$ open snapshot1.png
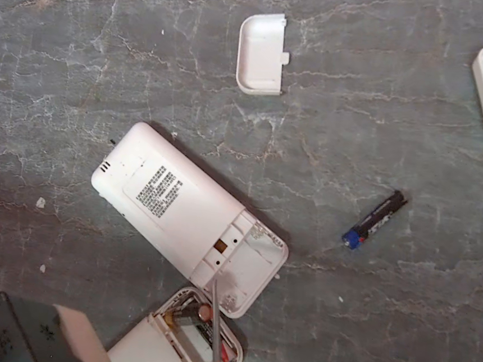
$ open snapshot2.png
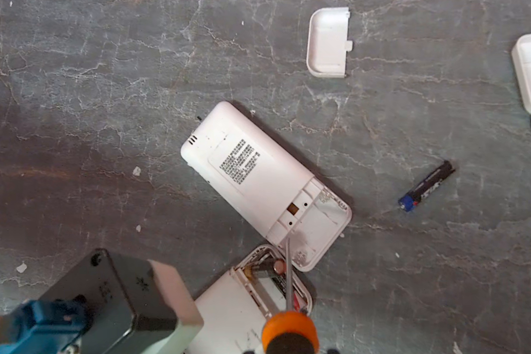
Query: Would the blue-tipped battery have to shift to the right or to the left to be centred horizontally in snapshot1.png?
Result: left
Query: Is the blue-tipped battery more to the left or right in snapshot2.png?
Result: right
